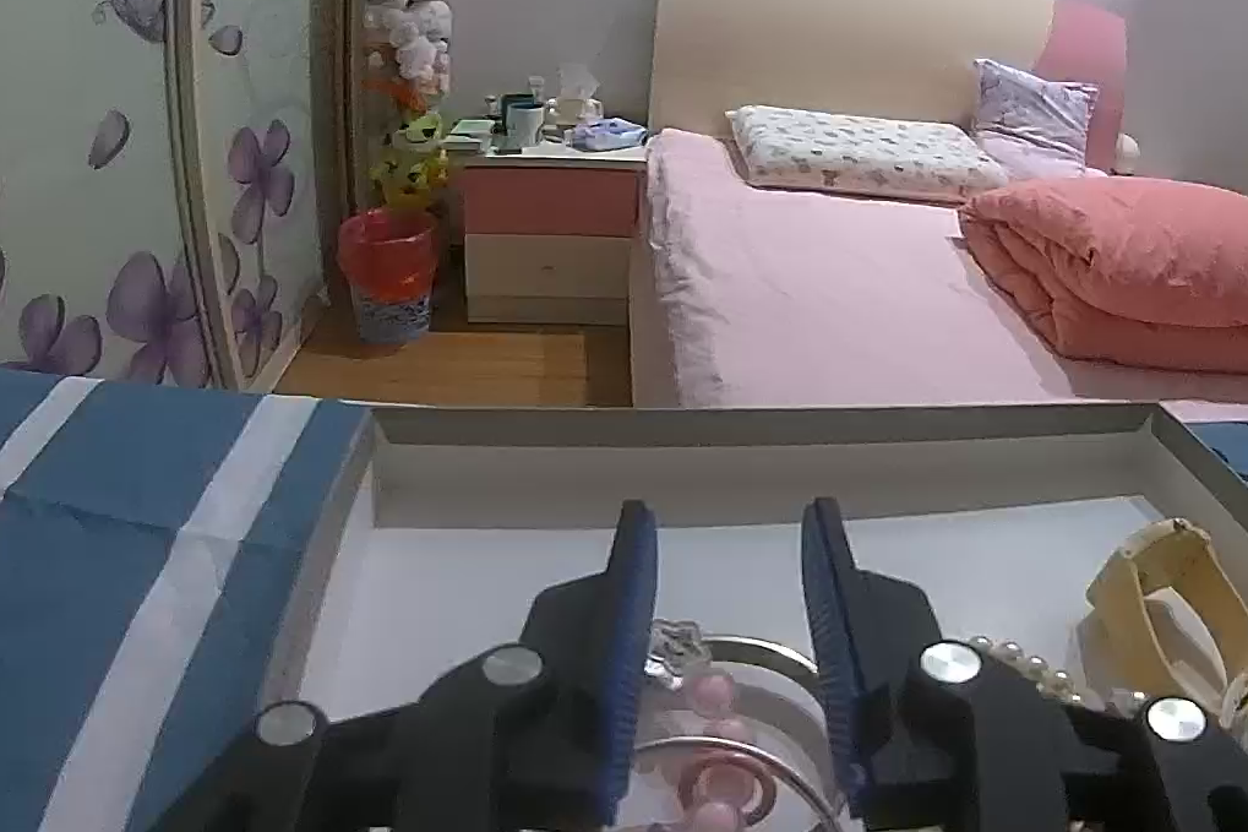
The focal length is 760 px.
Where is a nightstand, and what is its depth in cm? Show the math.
Location: (551, 212)
Edge pixels: (548, 322), (553, 142)
Size in the image = √((553 − 548)² + (322 − 142)²) = 180 px
Actual size ≈ 45.9 cm
Distance from the camera = focal length × actual size ÷ size in the image = 760 × 45.9 ÷ 180 = 193.8 cm
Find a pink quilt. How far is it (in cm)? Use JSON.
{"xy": [783, 300], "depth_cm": 117.9}
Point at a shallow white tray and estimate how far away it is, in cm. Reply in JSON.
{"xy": [1001, 511], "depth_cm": 27.6}
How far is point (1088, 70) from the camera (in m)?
2.047
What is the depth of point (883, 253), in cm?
140.6
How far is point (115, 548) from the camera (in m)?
0.191
